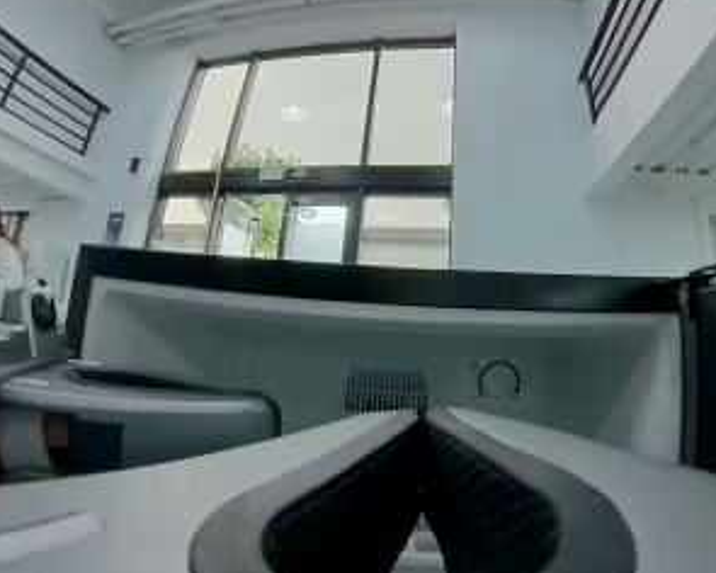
camera depth of the point at (137, 91):
4.29m.
the point at (423, 367) camera range:
0.39m.
range the point at (124, 178) to the point at (304, 88):
2.41m.
the point at (649, 202) camera range:
2.47m.
d(the point at (644, 224), the point at (302, 205)):
3.23m.
